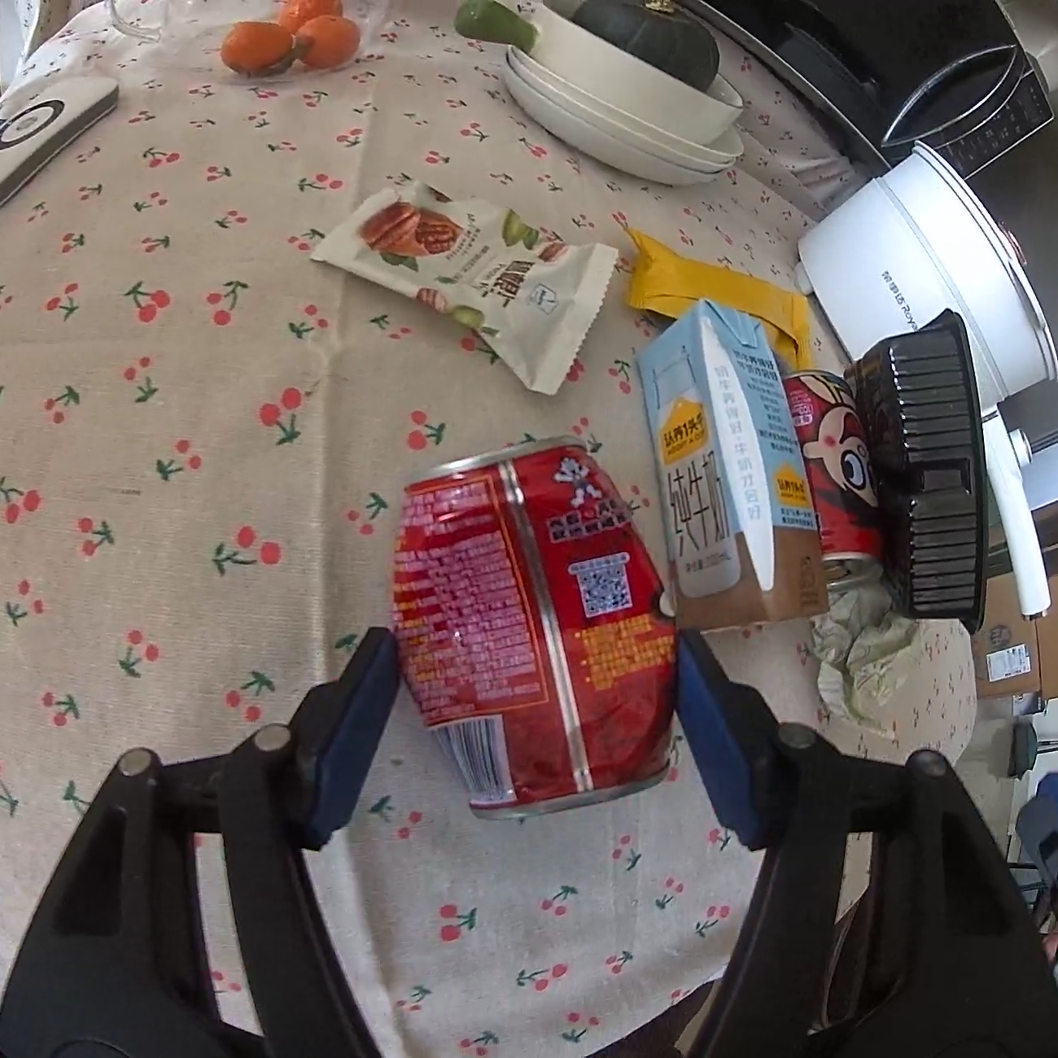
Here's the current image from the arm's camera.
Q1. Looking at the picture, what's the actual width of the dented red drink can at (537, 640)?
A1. approx. 59 millimetres

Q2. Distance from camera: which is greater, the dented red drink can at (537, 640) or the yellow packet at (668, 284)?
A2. the yellow packet

